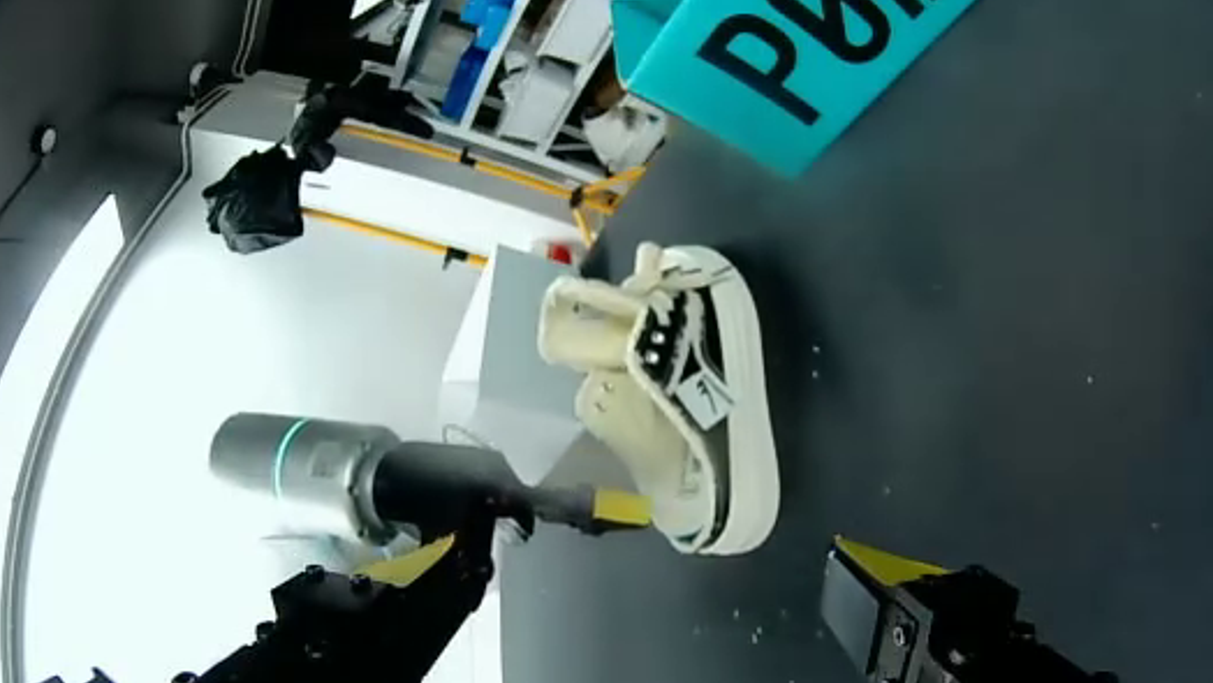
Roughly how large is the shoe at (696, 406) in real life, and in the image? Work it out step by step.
Real size: about 18.9 cm
Edge pixels: (623, 286), (771, 530)
Size in the image = sqrt((771 - 623)^2 + (530 - 286)^2) = 285 px
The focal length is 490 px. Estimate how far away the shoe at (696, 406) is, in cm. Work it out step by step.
Distance from the camera = focal length * real size / size in the image = 490 * 18.9 / 285 = 32.5 cm
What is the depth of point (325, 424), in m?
0.316
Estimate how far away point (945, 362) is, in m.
0.220
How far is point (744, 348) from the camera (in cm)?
31.4
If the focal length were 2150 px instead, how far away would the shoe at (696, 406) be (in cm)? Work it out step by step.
Distance from the camera = focal length * real size / size in the image = 2150 * 18.9 / 285 = 142.6 cm
